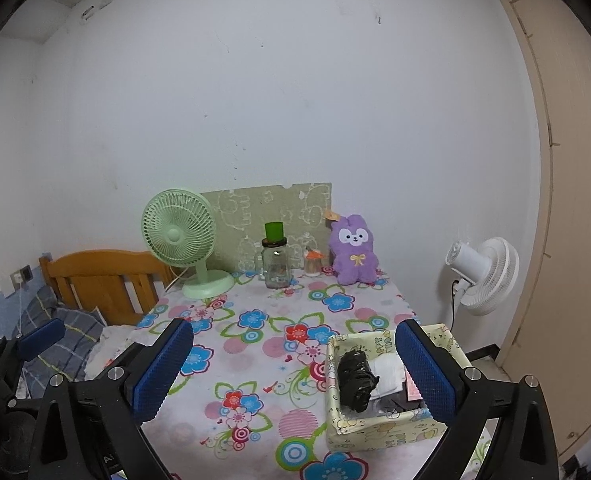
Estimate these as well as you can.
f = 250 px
Depth reading at the patterned box @ <379, 436> (inches)?
Answer: Its depth is about 8.0 inches.
Which is closest to the camera between the point at <367, 241> and the point at <290, 448>?
Answer: It looks like the point at <290, 448> is nearer.
Is it more than 15 inches from the camera to the point at <326, 90>?
Answer: Yes
How much further from the camera does the point at <320, 215> appear to be than the point at <334, 403> (inches)?
Answer: By about 22.4 inches.
the camera and the point at <328, 184> less than 10 inches apart?
Answer: No
